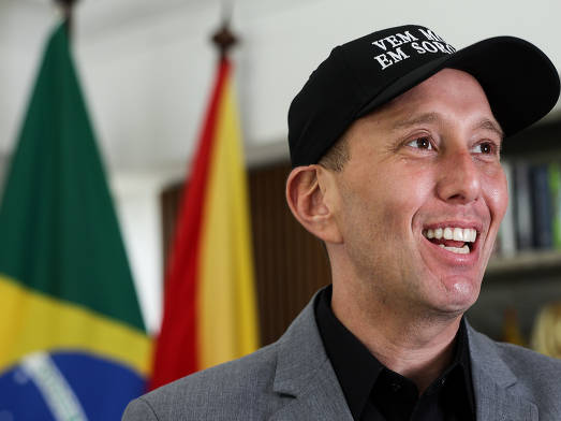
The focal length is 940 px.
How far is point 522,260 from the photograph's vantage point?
3153mm

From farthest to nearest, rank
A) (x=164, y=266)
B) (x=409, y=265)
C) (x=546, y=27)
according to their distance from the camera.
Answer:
(x=164, y=266), (x=546, y=27), (x=409, y=265)

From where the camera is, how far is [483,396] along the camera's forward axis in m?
1.24

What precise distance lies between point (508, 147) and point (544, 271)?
48cm

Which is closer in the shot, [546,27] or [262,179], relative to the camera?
[546,27]

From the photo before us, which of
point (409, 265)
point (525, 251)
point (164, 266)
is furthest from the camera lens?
point (164, 266)

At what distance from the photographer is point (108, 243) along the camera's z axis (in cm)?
306

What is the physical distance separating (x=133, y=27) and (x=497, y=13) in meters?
1.51

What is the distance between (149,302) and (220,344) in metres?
1.03

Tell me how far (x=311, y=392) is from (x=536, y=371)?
1.09 ft

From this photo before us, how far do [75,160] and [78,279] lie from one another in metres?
0.40

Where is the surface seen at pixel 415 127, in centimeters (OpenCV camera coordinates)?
(18, -11, 121)

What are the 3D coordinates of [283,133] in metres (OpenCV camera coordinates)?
(0.01, -0.27, 3.26)

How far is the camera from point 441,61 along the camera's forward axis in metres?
1.18

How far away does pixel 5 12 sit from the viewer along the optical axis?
3483mm

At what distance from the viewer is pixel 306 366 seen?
128 cm

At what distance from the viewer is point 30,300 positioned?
3.00m

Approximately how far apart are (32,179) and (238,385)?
1.97 metres

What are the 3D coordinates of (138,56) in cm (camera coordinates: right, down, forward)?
(-56, -61, 371)

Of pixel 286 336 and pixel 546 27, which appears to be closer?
pixel 286 336

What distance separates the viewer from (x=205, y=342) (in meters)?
3.01

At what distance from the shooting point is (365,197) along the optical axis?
4.09 ft

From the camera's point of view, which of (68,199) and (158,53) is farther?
(158,53)
